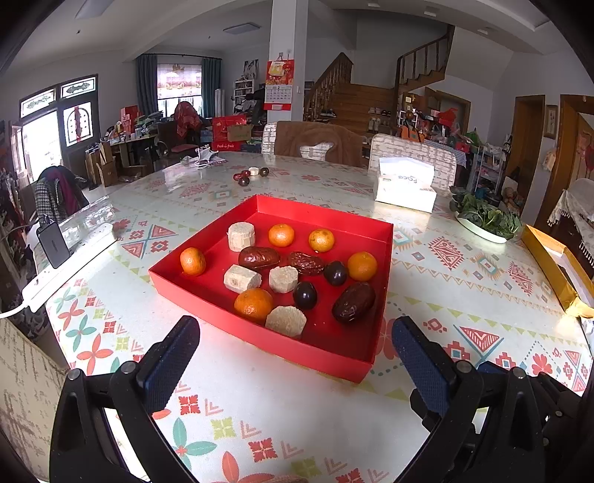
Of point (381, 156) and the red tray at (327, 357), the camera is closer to the red tray at (327, 357).
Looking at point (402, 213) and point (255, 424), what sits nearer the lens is point (255, 424).
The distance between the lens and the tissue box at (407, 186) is 17.3 inches.
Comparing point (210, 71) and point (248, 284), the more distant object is point (210, 71).
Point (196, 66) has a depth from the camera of 175.8 inches.
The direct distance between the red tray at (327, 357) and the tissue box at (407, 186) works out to 16.6 inches.
